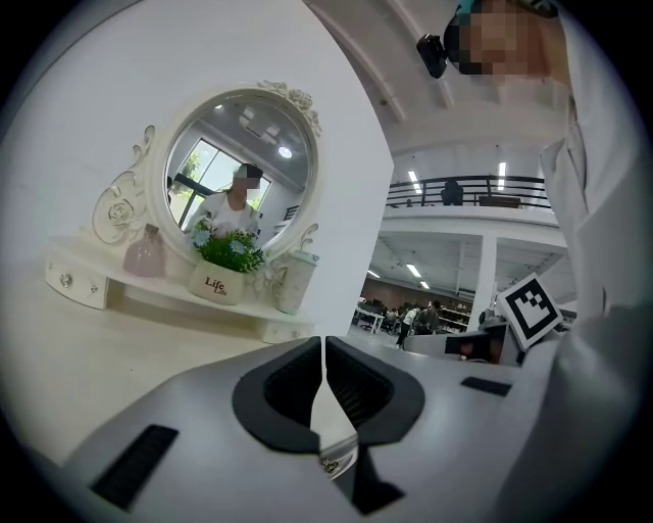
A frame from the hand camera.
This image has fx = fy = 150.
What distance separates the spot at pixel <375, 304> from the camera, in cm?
approx. 504.7cm
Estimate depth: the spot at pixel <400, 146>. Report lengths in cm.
approx. 331.9cm
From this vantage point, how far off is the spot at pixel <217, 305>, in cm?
approx. 28.3cm
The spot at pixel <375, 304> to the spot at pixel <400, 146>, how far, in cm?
approx. 489.8cm
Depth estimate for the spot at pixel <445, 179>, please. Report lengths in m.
approx. 2.617m
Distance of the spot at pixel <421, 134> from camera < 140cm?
nope
